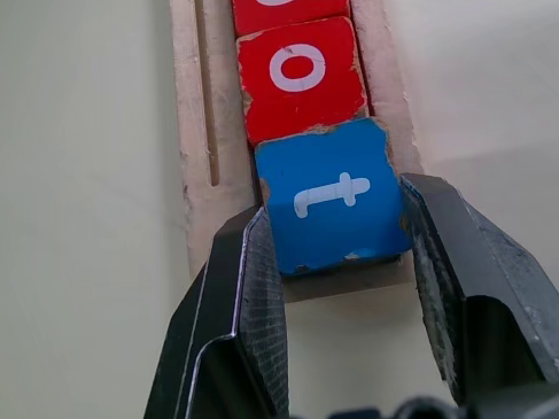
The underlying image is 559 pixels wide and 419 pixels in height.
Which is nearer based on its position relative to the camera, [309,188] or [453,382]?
[453,382]

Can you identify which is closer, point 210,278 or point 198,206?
point 210,278

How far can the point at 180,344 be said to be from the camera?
6.5 cm

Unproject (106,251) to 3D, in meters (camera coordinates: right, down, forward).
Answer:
(-0.045, 0.011, 0.119)

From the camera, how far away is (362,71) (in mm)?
117

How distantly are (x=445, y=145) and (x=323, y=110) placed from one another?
33 mm

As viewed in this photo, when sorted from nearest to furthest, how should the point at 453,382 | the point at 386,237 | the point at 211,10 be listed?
the point at 453,382 < the point at 386,237 < the point at 211,10

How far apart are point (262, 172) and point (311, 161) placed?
11 millimetres

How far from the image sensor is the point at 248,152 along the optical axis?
11.6 cm

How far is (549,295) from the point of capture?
0.060 metres

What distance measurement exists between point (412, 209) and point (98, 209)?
81mm

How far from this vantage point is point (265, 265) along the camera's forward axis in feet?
0.288

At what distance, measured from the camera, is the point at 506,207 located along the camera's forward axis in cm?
10.9

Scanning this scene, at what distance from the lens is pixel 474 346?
6.3 cm

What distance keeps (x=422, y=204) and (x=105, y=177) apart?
84 mm

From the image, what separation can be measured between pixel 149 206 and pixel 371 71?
0.222 feet

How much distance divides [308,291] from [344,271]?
0.010 meters

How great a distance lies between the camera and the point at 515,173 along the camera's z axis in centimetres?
11.1

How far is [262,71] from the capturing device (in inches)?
4.52

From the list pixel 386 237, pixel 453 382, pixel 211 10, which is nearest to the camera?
pixel 453 382

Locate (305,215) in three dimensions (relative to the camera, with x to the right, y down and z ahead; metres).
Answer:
(0.006, 0.001, 0.097)

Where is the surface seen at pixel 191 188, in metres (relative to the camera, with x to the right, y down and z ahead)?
(-0.023, -0.005, 0.117)

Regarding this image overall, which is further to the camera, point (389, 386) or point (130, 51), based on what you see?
point (130, 51)
